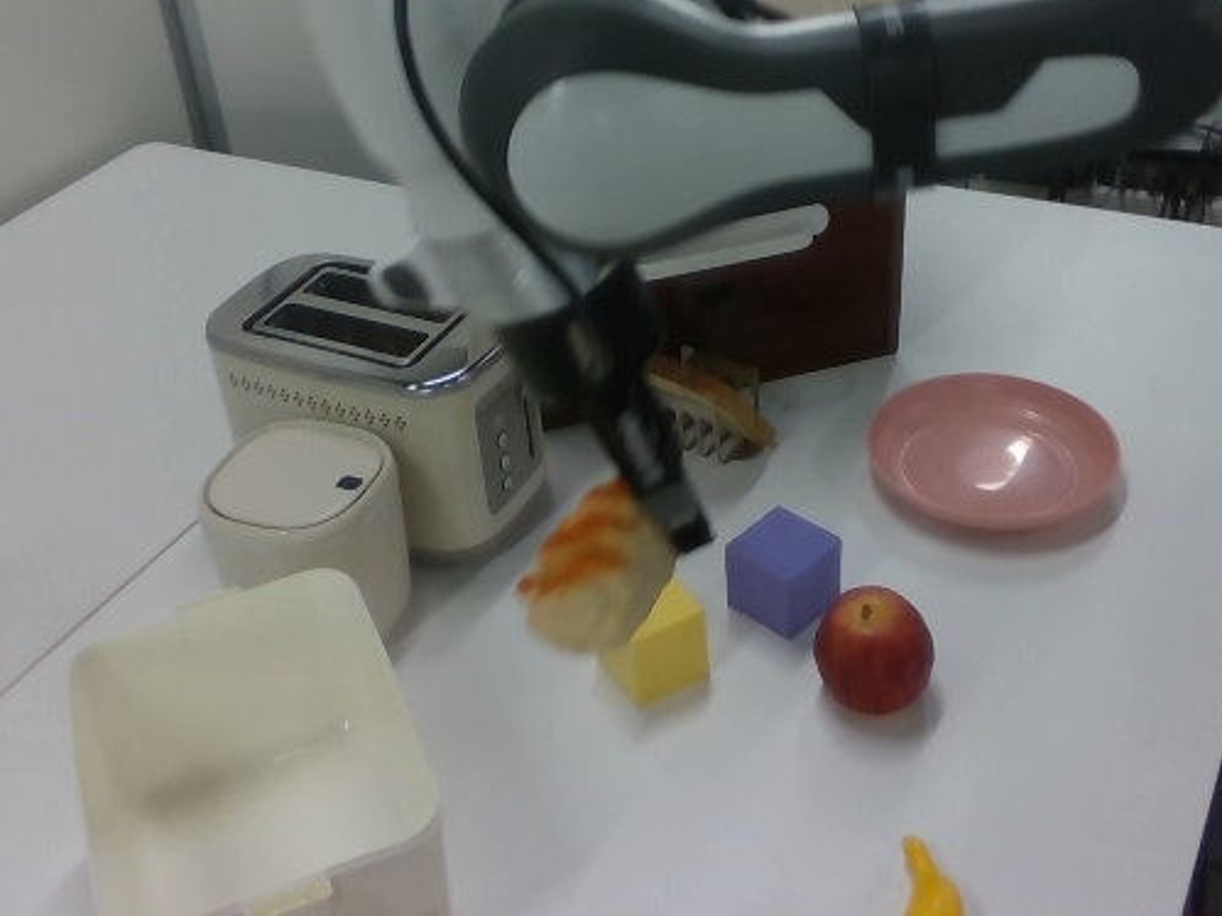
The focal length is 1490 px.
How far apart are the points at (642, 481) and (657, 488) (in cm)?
0.8
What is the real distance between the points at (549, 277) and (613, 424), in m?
0.088
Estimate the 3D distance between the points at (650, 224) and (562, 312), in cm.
18.1
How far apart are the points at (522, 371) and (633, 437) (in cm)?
6.0
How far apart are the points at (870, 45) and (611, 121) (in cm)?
8.8
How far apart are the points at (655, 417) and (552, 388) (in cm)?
6.0
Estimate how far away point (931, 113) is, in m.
0.497
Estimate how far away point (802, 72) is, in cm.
49.1
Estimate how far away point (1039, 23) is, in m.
0.486
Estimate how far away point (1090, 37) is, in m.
0.486
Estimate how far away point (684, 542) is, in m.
0.758
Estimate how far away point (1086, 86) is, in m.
0.494
